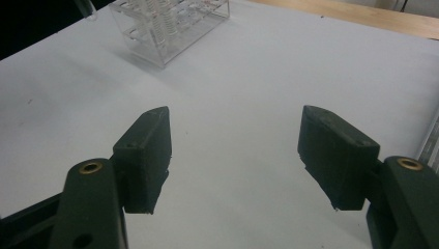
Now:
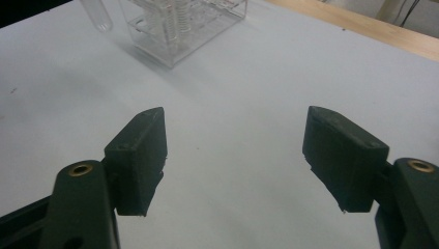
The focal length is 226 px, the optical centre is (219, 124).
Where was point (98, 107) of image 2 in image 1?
[101, 108]
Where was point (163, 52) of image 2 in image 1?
[154, 55]
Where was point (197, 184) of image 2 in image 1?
[187, 163]
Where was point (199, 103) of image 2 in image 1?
[188, 95]
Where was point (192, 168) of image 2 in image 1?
[182, 151]
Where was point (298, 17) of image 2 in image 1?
[279, 10]
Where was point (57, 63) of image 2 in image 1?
[64, 75]
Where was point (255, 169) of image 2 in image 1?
[238, 147]
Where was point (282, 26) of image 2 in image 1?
[264, 21]
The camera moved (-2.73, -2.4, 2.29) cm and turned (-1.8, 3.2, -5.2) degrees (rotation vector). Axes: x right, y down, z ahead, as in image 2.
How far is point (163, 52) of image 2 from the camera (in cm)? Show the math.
Same point in image 1: (154, 55)
Lens distortion: small
Corrected for the turn = (154, 55) rotated by (1.8, -3.2, 5.2) degrees = (146, 40)
Parallax in x = 146 − 163 = -17 px
Pixels from centre = 146 − 219 = -73 px
Depth = (focal length × move right − pixels from centre × move ahead) / parallax = (226 × (-2.73) − (-73) × 2.29) / (-17) = (-616.98 − (-167.17)) / (-17) = -449.81 / (-17) = 26.5 cm
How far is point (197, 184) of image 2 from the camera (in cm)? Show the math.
Same point in image 1: (187, 163)
Lens distortion: small
Corrected for the turn = (187, 163) rotated by (1.8, -3.2, 5.2) degrees = (171, 152)
Parallax in y = 152 − 184 = -32 px
Pixels from centre = 152 − 124 = 28 px
Depth = (focal length × move down − pixels from centre × move ahead) / parallax = (226 × (-2.4) − 28 × 2.29) / (-32) = (-542.4 − 64.12) / (-32) = -606.52 / (-32) = 19.0 cm
